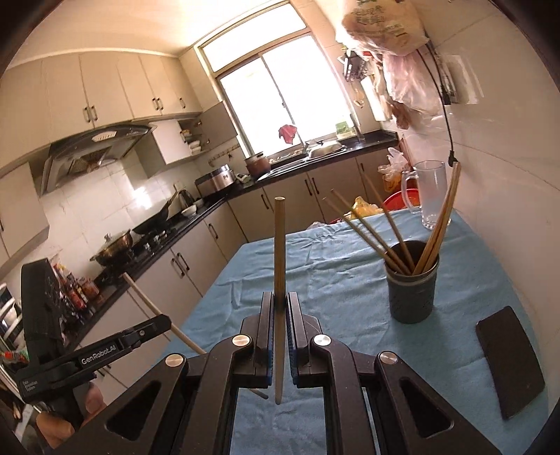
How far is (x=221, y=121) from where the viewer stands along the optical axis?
1945 millimetres

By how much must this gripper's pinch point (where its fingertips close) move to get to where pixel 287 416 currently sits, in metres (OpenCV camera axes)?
(0.015, 0.191, 0.082)

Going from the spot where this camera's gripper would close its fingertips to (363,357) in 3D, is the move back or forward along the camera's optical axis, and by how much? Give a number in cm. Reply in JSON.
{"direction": "back", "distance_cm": 6.0}

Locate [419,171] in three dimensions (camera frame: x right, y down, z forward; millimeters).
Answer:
(319, -157, 377)

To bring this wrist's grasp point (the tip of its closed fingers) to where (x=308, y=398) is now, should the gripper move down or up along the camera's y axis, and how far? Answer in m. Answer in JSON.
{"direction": "down", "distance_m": 0.171}

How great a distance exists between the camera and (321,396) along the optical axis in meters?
0.224

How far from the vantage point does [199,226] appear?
144.5 centimetres

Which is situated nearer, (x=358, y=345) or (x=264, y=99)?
(x=358, y=345)

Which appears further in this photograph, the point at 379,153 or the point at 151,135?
the point at 151,135

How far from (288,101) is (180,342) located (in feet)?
6.949

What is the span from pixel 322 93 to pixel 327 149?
0.701 m

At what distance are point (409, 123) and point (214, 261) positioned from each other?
1501 millimetres

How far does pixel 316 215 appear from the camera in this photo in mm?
1625

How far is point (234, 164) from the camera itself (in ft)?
7.083

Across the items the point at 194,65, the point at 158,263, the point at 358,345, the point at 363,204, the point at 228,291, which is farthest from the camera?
the point at 194,65

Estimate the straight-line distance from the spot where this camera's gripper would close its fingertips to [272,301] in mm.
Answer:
18

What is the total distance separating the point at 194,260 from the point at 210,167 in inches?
53.10

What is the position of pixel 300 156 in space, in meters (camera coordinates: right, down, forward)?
(0.236, -0.798, 1.882)

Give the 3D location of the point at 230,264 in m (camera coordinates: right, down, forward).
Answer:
(-0.147, 0.072, 0.685)

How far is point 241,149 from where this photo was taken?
2066 mm

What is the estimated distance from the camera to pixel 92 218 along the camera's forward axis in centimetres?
112.2

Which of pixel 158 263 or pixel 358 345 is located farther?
pixel 158 263

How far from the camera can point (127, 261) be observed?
111.3 cm

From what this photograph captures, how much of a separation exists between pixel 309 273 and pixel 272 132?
75.57 inches

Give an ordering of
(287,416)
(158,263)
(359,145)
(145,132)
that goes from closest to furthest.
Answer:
(287,416), (158,263), (145,132), (359,145)

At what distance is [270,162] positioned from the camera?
2.097 metres

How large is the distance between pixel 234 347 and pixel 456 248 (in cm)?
46.1
